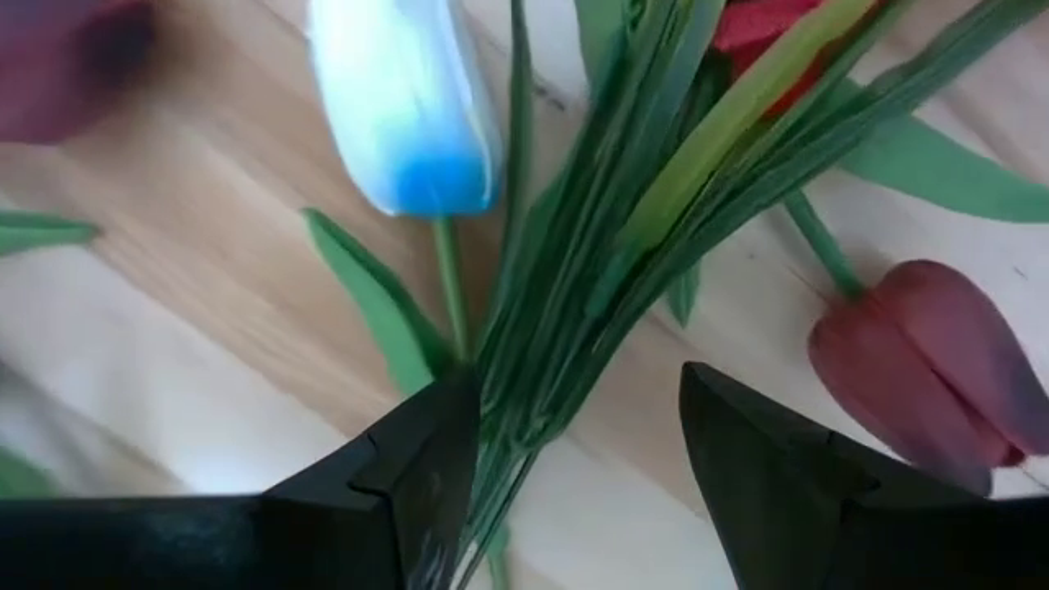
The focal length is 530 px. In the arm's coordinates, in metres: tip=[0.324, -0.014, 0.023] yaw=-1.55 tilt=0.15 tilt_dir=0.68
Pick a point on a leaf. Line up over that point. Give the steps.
Leaf: at (413, 344)
Spot straight below the gripper: (584, 358)
Offset right in the image ~ -0.041 m
Offset up in the image ~ 0.002 m
Image right, in the arm's axes = (cos(yaw), sin(yaw)) = (cos(-1.55), sin(-1.55)) = (0.021, -1.000)
Image up, in the arm's axes = (-sin(yaw), cos(yaw)) = (1.000, 0.021)
Move = offset right * image right + offset up * image up = -0.041 * (0.021, -1.000) + 0.002 * (1.000, 0.021) = (0.001, 0.041) m
Goal = tip + move = (0.324, -0.014) + (0.001, 0.041) = (0.325, 0.027) m
Distance to move = sqrt(0.001**2 + 0.041**2) = 0.041 m
Lined up before moving (within 0.02 m)? 0.041 >= 0.02, so no
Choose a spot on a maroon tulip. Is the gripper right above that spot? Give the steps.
Maroon tulip: at (915, 353)
Spot straight below the gripper: (584, 358)
Offset right in the image ~ 0.066 m
Offset up in the image ~ 0.009 m
Image right, in the arm's axes = (cos(yaw), sin(yaw)) = (cos(-1.55), sin(-1.55)) = (0.021, -1.000)
Image up, in the arm's axes = (-sin(yaw), cos(yaw)) = (1.000, 0.021)
Move = offset right * image right + offset up * image up = 0.066 * (0.021, -1.000) + 0.009 * (1.000, 0.021) = (0.010, -0.066) m
Goal = tip + move = (0.324, -0.014) + (0.010, -0.066) = (0.334, -0.080) m
Distance to move = sqrt(0.010**2 + (-0.066)**2) = 0.067 m
Lined up (within 0.02 m)? 0.067 >= 0.02, so no
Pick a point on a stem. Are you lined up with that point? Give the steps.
Stem: at (821, 240)
Spot straight below the gripper: (584, 358)
Offset right in the image ~ 0.055 m
Offset up in the image ~ 0.028 m
Image right, in the arm's axes = (cos(yaw), sin(yaw)) = (cos(-1.55), sin(-1.55)) = (0.021, -1.000)
Image up, in the arm's axes = (-sin(yaw), cos(yaw)) = (1.000, 0.021)
Move = offset right * image right + offset up * image up = 0.055 * (0.021, -1.000) + 0.028 * (1.000, 0.021) = (0.029, -0.054) m
Goal = tip + move = (0.324, -0.014) + (0.029, -0.054) = (0.353, -0.068) m
Distance to move = sqrt(0.029**2 + (-0.054)**2) = 0.061 m
Lined up (within 0.02 m)? 0.061 >= 0.02, so no
